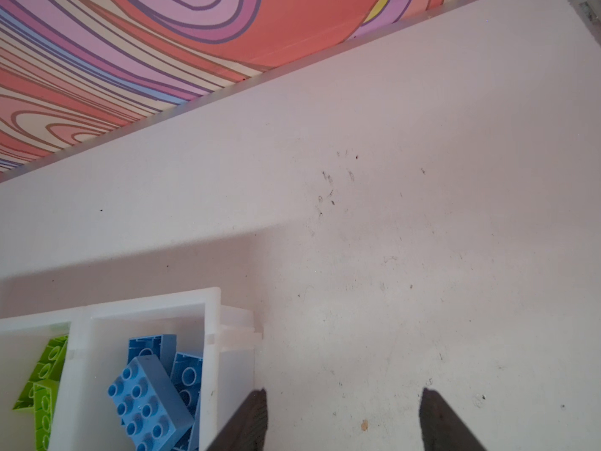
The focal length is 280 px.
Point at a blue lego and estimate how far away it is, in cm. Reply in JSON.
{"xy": [150, 408], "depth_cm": 20.1}
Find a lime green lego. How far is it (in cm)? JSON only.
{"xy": [46, 387], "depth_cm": 24.8}
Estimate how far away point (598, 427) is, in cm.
20.7
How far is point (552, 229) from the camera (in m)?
0.25
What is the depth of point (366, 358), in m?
0.25
